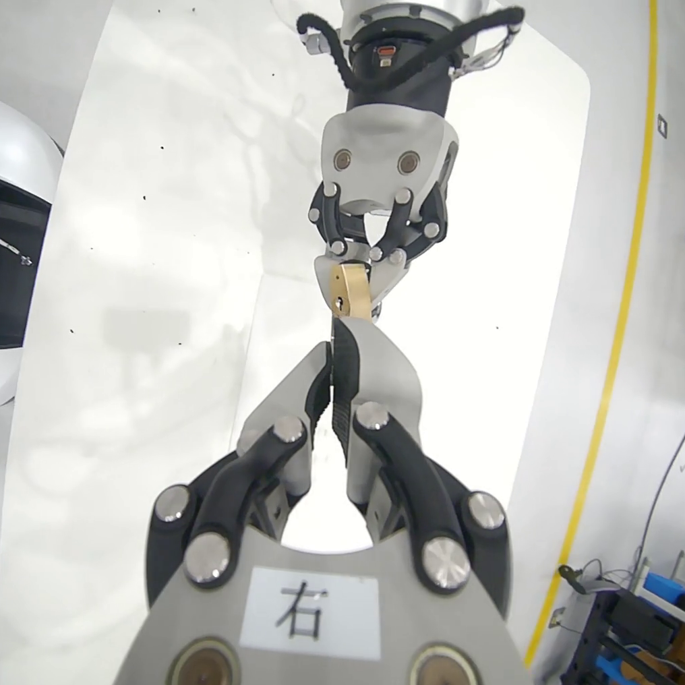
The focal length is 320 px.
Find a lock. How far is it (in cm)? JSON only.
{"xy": [352, 291], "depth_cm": 17.8}
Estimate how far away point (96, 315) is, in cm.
28.1
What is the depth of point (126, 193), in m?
0.280
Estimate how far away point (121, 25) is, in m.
0.265
